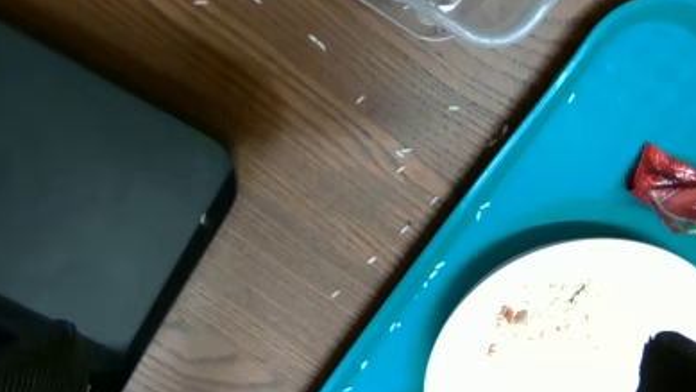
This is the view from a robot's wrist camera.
distance from camera to the spot at column 161, row 49? (Unit: cm)
Answer: 30.2 centimeters
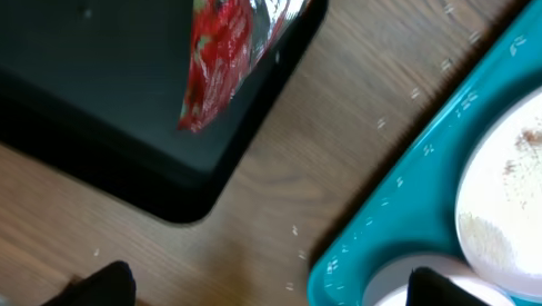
distance from camera to the spot at column 360, row 236? (Unit: cm)
Answer: 29.0 centimeters
